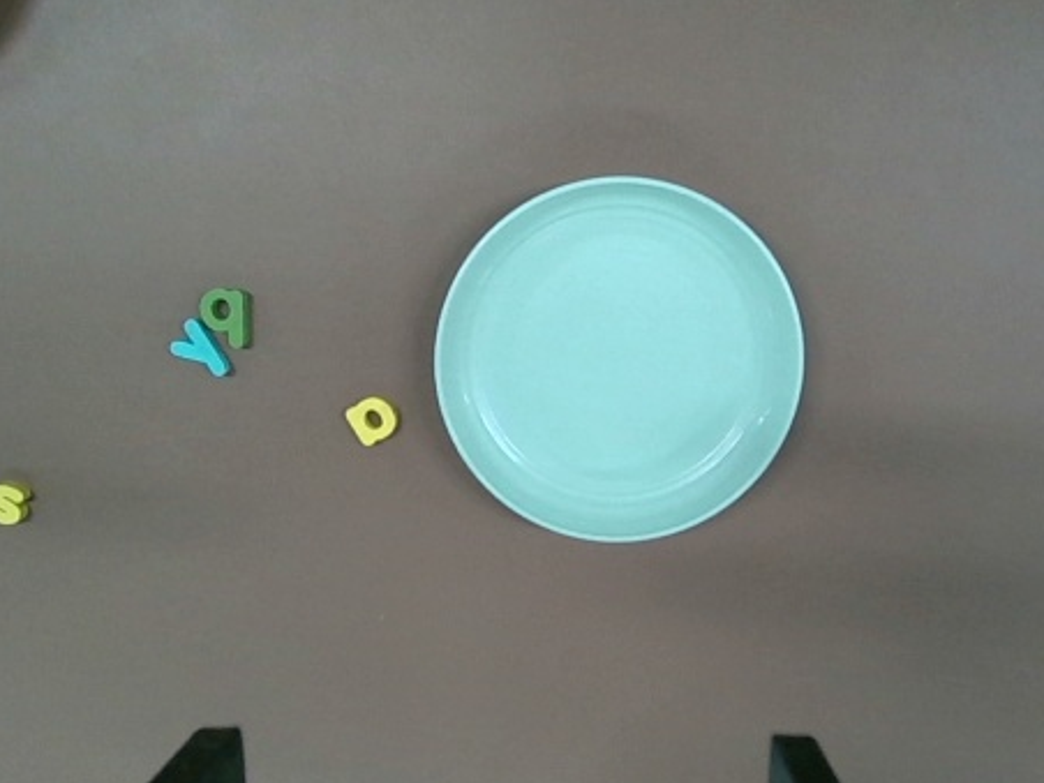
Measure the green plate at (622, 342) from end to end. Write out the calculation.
True size ≈ 19.8 cm
Endpoints: (435, 359), (802, 359)
Apparent size = 802 - 435 = 367 px
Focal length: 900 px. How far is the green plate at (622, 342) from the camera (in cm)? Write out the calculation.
Distance from the camera = focal length * true size / apparent size = 900 * 19.8 / 367 = 48.6 cm
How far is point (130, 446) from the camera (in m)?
0.522
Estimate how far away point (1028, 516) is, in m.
0.524
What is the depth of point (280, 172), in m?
0.484
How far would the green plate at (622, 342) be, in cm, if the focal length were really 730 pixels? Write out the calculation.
Distance from the camera = focal length * true size / apparent size = 730 * 19.8 / 367 = 39.4 cm
